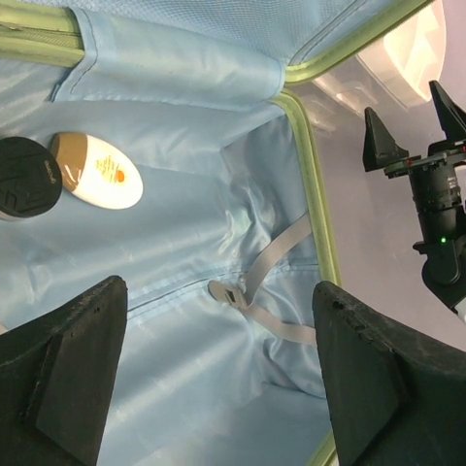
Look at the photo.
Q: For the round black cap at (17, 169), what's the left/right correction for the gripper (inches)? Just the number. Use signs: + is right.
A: -6.2
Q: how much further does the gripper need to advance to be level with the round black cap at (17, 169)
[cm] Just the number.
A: 16.3
